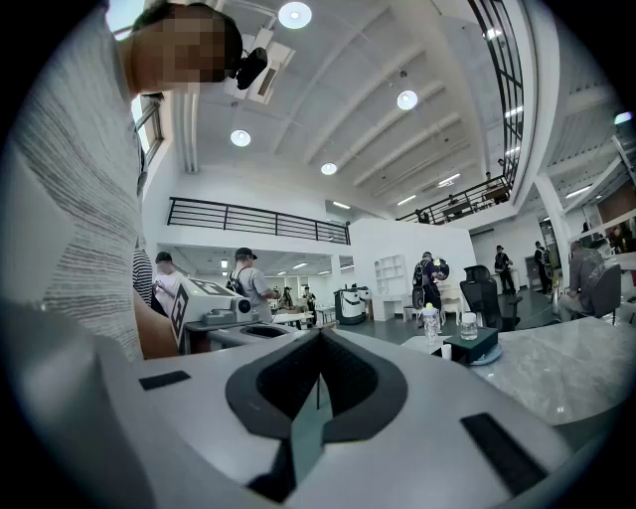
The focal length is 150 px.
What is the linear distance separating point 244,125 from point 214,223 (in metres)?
3.045

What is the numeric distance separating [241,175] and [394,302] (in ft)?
20.070

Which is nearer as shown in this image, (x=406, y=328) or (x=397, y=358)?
(x=397, y=358)

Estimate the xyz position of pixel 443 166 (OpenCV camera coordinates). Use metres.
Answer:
(4.959, -3.646, 4.562)

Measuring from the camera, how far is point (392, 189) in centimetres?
642.3

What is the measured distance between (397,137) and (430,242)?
3828mm

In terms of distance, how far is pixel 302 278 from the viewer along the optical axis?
5738 mm

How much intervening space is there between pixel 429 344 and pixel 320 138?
5676mm

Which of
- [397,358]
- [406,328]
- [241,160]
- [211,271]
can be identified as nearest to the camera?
[397,358]

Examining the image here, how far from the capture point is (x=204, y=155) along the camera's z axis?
130.67 inches

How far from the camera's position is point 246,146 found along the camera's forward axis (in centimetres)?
402.9

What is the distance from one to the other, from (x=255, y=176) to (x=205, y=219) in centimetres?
212.5

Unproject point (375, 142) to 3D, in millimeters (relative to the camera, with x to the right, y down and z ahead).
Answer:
(1884, -4030, 4421)

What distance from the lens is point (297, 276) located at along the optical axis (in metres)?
5.739

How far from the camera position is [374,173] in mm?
5673

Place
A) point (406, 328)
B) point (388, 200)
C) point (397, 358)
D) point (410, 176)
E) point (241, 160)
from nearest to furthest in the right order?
point (397, 358) < point (406, 328) < point (241, 160) < point (410, 176) < point (388, 200)

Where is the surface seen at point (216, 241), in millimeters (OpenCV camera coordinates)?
(-2739, -379, 3387)

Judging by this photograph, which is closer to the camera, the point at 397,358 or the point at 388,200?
the point at 397,358

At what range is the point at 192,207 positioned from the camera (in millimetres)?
3048

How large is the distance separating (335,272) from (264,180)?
3994 millimetres

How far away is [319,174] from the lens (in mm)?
5764

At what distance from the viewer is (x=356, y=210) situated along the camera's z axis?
646.7 cm

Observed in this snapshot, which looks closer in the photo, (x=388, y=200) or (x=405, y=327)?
(x=405, y=327)
